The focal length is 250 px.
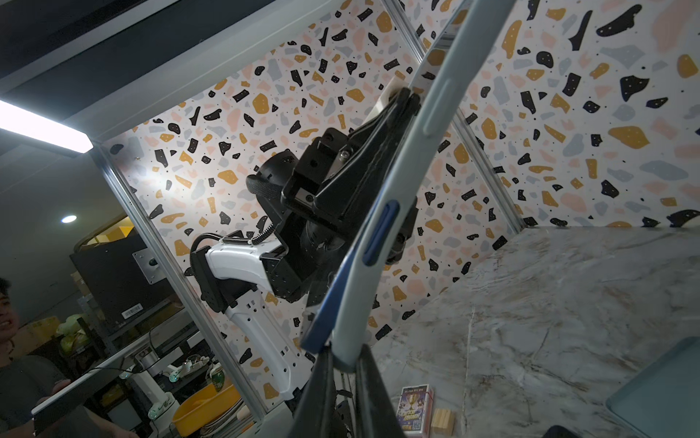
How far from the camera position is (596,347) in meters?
0.368

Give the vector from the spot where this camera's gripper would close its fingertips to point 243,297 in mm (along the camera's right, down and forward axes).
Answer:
(-190, 89, 366)

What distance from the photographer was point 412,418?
1.392ft

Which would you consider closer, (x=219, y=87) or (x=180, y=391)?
(x=219, y=87)

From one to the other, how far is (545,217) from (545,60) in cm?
42.1

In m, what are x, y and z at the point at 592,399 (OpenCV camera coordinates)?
(0.321, 0.221, 0.318)

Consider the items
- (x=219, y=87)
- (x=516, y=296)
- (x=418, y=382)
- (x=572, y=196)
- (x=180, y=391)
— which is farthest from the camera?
(x=180, y=391)

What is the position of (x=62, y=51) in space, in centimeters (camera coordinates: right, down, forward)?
(-164.2, -89.8, 142.3)

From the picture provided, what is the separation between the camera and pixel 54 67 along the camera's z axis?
1.489m

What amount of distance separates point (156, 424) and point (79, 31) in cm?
199.9

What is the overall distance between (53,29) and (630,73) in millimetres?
2524

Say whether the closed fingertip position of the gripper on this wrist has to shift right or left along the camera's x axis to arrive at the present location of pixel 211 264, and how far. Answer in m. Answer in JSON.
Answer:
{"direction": "left", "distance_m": 0.232}

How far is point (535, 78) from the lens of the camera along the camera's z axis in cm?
58.1

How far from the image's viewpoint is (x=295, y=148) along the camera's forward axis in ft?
2.682

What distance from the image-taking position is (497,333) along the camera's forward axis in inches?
19.68

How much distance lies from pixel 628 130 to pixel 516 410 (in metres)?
0.537

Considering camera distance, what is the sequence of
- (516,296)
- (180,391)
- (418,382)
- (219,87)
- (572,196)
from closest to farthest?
(418,382)
(516,296)
(572,196)
(219,87)
(180,391)

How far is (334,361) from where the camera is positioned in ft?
0.279

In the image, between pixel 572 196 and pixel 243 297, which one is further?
pixel 572 196

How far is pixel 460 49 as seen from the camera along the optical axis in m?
0.075

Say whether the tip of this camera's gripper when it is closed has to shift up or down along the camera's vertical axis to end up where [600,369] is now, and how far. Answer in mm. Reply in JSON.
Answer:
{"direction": "down", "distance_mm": 147}

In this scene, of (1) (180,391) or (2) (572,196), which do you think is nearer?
(2) (572,196)

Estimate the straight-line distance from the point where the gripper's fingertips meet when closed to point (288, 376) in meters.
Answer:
0.422

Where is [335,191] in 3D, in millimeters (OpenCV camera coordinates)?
(-6, -15, 154)

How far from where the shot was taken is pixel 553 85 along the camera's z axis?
0.555 metres

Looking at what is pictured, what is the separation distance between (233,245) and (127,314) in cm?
63.6

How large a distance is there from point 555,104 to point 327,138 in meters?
0.658
